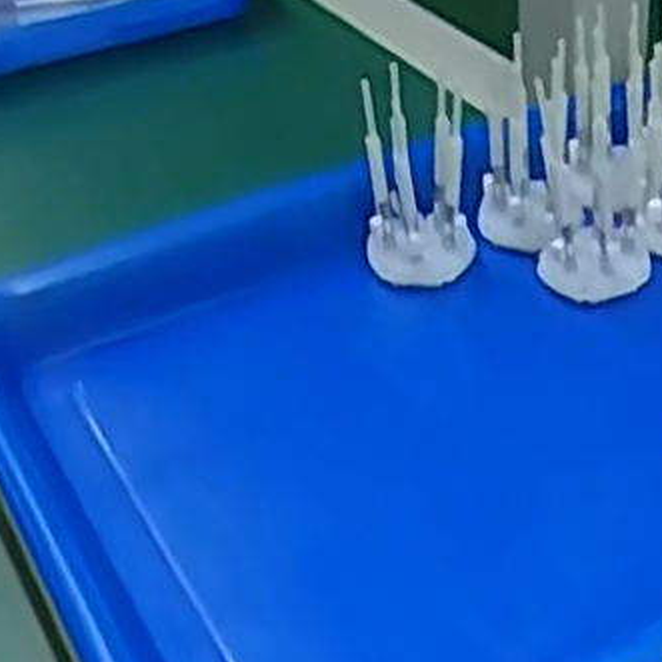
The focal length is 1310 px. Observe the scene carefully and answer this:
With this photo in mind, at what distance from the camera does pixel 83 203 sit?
0.69m

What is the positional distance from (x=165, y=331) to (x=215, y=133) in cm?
28.3

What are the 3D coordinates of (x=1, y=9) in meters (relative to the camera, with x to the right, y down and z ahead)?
(-0.172, -0.169, 0.708)

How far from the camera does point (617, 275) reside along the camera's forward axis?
456mm

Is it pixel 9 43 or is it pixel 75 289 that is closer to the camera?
pixel 75 289

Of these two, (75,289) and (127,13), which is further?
(127,13)

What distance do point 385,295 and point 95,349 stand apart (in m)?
0.10

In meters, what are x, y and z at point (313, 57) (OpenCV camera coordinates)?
(-0.009, -0.148, 0.712)

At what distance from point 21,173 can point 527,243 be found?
300 mm

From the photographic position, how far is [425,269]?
0.47 m

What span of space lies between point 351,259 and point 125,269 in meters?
0.08

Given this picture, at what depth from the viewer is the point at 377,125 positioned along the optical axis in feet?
1.50

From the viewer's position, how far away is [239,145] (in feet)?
2.36

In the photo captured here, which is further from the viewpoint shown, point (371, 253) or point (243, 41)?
point (243, 41)

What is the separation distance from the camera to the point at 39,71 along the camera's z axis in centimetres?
70.0

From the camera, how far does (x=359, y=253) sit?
47.9cm

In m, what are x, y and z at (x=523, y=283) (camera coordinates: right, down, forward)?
(0.071, -0.018, 0.477)

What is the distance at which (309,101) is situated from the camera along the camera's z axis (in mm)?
723

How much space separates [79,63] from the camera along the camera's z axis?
70.7cm

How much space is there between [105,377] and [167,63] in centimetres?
30.5

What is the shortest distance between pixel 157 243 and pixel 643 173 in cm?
17.9
